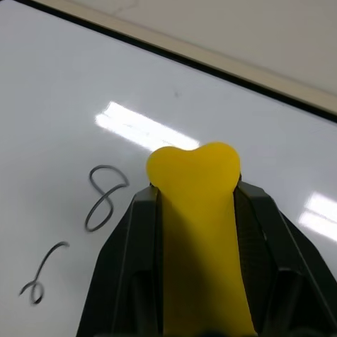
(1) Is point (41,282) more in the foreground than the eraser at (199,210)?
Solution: no
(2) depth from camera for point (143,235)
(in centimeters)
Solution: roughly 6.9cm
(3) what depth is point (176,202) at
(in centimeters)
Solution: roughly 9.3cm
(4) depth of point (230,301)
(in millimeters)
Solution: roughly 85mm
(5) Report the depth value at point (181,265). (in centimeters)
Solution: roughly 8.9cm
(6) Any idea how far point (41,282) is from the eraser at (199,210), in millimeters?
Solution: roughly 106mm
